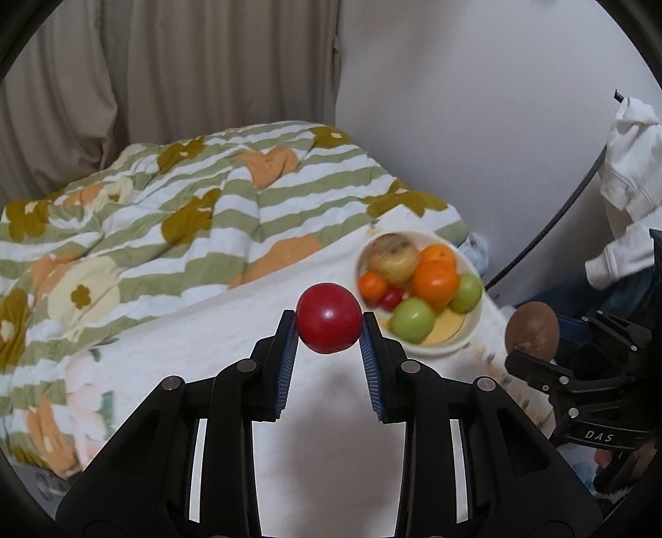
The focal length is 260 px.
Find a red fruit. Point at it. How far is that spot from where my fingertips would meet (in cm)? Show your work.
Where the fingertips would meet: at (329, 319), depth ≈ 13.1 cm
Red fruit: at (329, 322), depth ≈ 10.5 cm
Ahead = object depth − fingertip depth = 10.5 − 13.1 = -2.6 cm
Right of the fingertips ≈ 0.0 cm
Down from the fingertips ≈ -0.6 cm
Distance = √(ahead² + right² + down²) = √((-2.6)² + 0.0² + (-0.6)²) = 2.7 cm
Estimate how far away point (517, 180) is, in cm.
59.8
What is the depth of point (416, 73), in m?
0.73
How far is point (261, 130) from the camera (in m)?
1.05
